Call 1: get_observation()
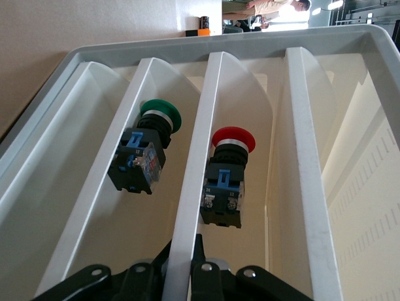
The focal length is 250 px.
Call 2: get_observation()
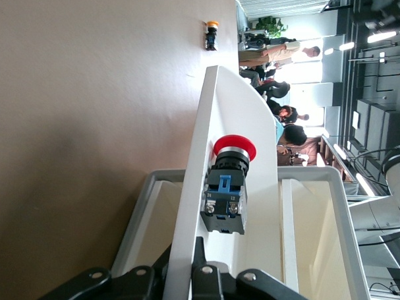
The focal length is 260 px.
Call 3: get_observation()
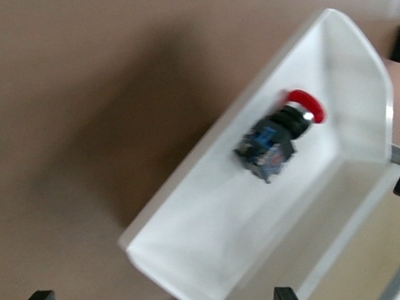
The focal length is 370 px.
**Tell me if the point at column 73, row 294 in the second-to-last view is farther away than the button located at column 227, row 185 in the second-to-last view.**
no

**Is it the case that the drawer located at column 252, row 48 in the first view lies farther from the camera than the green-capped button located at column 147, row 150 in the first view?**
yes

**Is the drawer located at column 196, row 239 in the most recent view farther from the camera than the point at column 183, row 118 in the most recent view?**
no

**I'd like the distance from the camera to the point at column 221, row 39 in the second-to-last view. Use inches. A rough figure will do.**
The camera is 41 inches from the point at column 221, row 39 in the second-to-last view.

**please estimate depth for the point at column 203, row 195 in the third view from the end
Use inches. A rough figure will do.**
7 inches from the camera.

